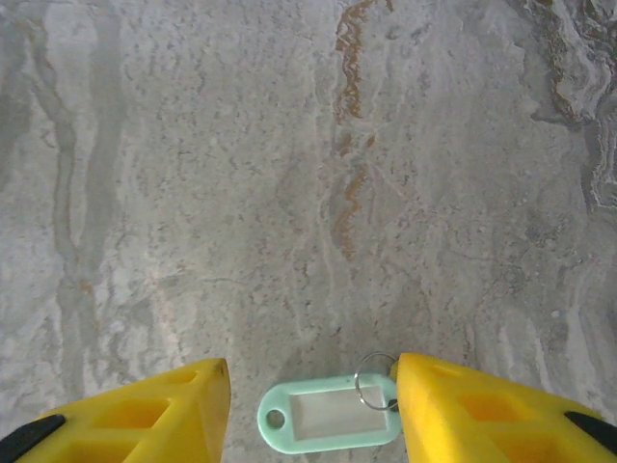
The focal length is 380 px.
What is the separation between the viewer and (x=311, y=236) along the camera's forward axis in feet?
0.446

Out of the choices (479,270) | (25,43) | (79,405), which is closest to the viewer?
(79,405)

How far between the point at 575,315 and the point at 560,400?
76mm

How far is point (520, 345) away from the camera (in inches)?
5.00

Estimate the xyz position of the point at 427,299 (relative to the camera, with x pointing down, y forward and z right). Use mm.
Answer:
(24, 131, 41)

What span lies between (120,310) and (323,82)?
4.48 inches

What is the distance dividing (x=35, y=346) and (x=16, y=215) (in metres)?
0.050

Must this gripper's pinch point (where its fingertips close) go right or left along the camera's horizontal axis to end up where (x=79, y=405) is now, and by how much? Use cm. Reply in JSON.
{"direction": "left", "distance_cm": 4.4}

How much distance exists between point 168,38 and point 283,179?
0.256 feet

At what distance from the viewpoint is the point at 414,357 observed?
0.088 meters

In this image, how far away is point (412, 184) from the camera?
13.8cm

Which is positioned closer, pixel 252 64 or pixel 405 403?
pixel 405 403

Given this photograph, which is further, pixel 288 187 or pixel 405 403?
pixel 288 187

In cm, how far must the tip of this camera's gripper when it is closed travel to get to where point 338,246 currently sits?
5.2

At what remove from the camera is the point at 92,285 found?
0.443ft

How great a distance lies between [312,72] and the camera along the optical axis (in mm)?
148

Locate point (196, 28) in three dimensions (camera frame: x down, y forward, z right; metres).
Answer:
(-0.083, 0.153, -0.047)

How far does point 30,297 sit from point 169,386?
0.094m

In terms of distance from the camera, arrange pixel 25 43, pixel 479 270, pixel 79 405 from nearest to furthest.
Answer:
pixel 79 405, pixel 479 270, pixel 25 43

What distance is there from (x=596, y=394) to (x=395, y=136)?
11.1 centimetres

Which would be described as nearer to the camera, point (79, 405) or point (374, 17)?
point (79, 405)

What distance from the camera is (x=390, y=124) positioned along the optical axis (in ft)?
0.469

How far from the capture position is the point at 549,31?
0.148 m

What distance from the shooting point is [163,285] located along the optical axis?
0.441ft

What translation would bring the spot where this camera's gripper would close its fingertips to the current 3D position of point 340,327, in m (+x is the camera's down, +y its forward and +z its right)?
(-0.002, 0.037, 0.010)

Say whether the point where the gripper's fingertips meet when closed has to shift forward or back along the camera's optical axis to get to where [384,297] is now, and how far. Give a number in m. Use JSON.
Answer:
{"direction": "forward", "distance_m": 0.038}

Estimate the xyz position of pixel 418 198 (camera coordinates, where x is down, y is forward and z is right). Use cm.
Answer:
(-1.2, 13.7, 4.0)
